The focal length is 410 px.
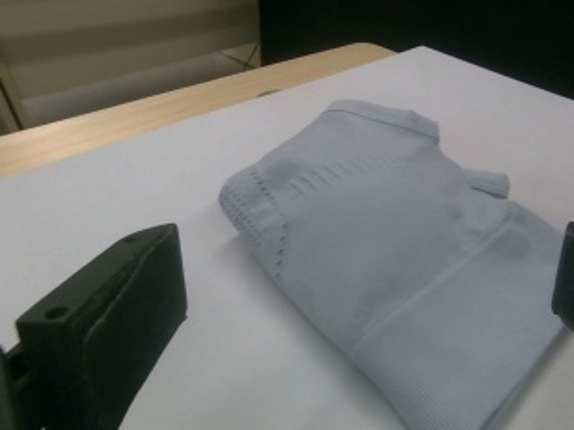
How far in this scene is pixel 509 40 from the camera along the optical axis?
82.4 centimetres

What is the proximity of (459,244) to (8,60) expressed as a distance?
137.3cm

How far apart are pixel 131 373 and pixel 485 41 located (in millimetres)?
1032

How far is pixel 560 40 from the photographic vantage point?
0.723 metres

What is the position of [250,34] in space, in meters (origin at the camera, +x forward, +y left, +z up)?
(1.719, 0.149, 0.761)

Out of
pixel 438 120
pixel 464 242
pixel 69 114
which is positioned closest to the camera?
pixel 464 242

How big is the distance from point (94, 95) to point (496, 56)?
1.594 meters

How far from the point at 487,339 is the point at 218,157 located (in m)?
0.229

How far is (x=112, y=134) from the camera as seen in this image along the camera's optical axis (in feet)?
1.249

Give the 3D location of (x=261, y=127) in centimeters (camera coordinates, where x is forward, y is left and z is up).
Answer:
(35.8, 2.1, 7.7)

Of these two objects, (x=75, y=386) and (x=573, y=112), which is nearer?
(x=75, y=386)

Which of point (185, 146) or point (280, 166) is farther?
point (185, 146)

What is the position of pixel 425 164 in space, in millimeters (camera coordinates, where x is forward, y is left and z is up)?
(227, -80, 29)

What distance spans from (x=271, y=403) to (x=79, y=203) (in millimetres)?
183

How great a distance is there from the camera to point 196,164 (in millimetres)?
311

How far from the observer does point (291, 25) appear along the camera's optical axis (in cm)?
130.7

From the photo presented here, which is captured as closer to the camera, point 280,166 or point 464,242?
point 464,242

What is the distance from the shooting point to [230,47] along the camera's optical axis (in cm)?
167.2

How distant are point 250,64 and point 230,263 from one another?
6.541 feet

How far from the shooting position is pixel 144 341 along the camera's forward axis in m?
0.079

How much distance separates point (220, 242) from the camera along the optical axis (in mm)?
250

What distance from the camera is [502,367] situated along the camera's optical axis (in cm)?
15.9

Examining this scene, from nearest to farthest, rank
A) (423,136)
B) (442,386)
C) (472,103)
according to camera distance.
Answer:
(442,386)
(423,136)
(472,103)
